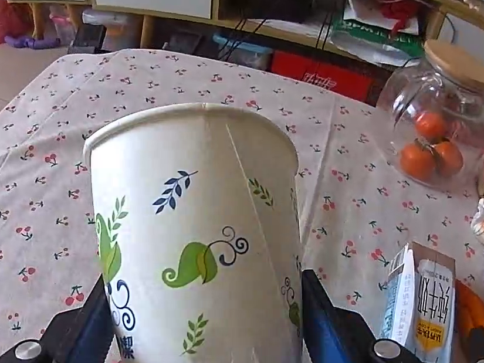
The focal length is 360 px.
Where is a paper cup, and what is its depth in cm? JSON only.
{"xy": [193, 192], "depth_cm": 9.1}
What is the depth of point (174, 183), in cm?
9.2
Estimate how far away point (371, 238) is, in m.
0.293
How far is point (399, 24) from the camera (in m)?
0.732
